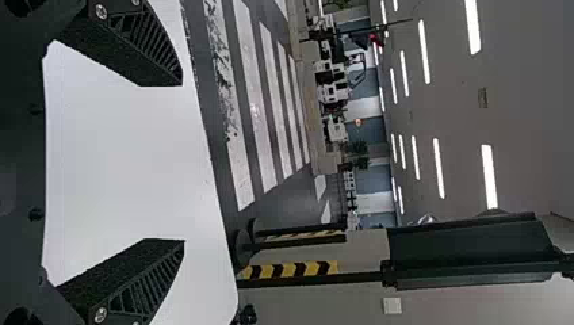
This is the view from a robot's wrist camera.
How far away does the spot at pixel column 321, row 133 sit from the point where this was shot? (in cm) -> 747.3 cm
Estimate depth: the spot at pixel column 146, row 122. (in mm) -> 483 mm
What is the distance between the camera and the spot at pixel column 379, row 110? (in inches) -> 537.1 in
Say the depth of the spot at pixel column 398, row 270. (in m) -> 1.444 m
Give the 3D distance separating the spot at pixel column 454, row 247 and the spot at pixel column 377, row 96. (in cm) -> 1315.2 cm
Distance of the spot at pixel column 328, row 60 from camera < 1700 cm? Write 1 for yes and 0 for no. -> 1
